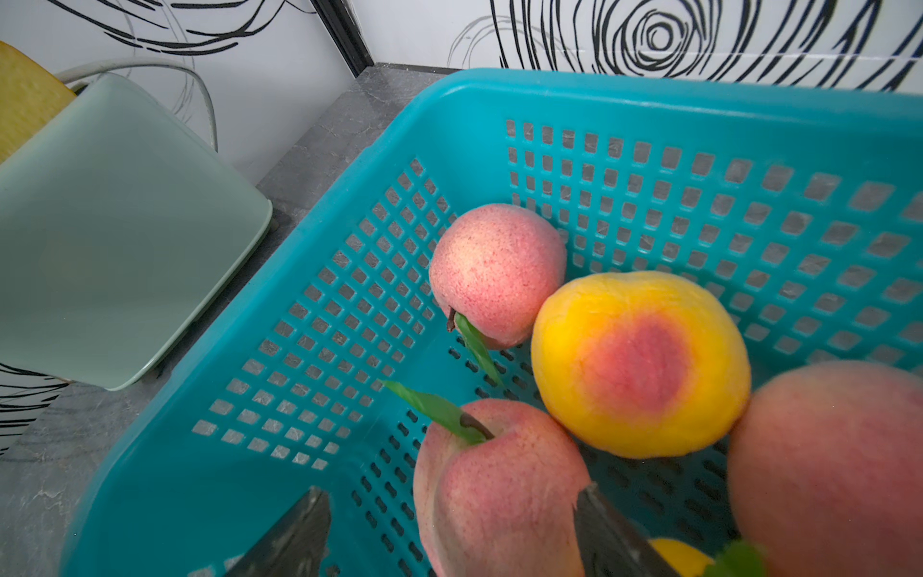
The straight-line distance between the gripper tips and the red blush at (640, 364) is 7 cm.
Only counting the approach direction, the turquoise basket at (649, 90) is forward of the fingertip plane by 7 cm.
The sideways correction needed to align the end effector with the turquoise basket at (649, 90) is 7 cm right.
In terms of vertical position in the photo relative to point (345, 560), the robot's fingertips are further up.
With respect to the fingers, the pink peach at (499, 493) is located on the right.
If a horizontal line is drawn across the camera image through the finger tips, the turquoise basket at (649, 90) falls above it.
